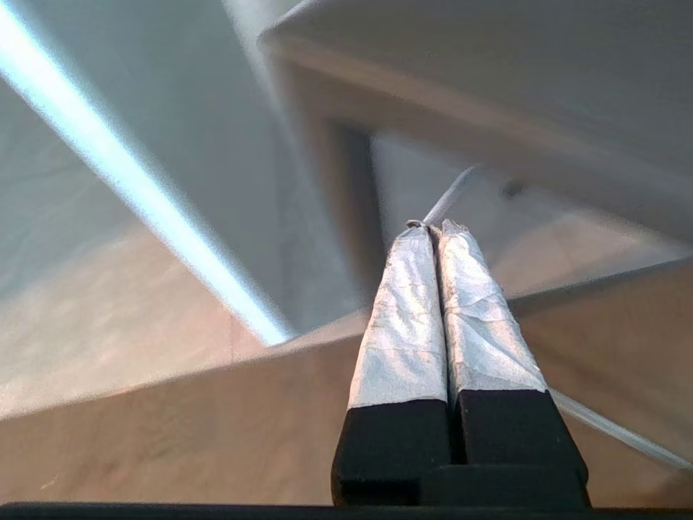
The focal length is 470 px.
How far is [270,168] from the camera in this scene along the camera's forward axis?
0.994m

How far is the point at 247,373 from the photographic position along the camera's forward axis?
820mm

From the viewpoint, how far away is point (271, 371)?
0.813 m

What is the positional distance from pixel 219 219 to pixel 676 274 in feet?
2.446

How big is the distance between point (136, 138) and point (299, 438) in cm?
50.2

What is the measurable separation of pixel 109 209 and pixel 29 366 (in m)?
0.369

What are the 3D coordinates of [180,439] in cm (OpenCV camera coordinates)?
(-26.6, 29.1, 78.3)

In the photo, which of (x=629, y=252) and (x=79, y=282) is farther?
(x=79, y=282)

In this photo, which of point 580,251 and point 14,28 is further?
point 580,251

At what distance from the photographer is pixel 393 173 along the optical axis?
3.307 ft

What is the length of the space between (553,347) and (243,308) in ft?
1.618

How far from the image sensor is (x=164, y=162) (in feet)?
1.651

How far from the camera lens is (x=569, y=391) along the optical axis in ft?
2.291

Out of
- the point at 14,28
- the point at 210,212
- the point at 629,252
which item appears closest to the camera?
the point at 14,28

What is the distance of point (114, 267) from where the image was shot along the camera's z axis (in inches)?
39.70

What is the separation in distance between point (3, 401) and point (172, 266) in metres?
0.365

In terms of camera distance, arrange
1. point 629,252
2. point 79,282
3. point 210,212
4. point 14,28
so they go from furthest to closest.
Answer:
point 79,282, point 629,252, point 210,212, point 14,28

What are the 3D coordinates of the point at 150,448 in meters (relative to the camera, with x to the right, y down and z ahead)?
(-0.314, 0.305, 0.786)

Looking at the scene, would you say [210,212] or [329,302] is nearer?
[210,212]

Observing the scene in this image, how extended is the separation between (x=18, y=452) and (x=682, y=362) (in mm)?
1092

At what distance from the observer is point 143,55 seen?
505 mm

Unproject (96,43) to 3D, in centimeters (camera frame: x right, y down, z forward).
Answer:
(-21.1, -18.3, 42.1)

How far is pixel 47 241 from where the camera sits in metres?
1.090
